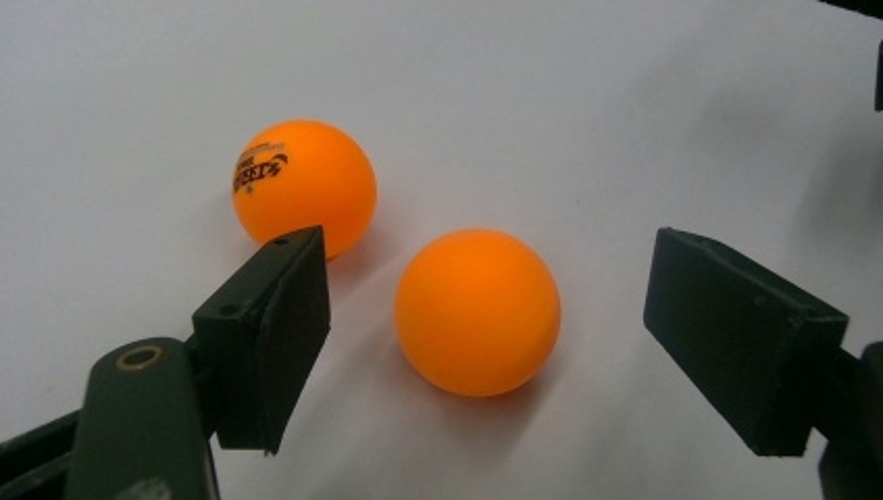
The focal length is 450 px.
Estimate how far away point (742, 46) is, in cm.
24.7
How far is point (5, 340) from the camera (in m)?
0.12
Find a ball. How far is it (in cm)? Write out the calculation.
Position in the image: (475, 294)
Endpoints: (476, 230), (476, 396)
Span in pixels = 396 - 230 = 166 px
Actual span ≈ 3.8 cm
Distance = focal length · actual span / span in pixels = 450 · 3.8 / 166 = 10.3 cm
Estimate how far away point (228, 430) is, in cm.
7.0
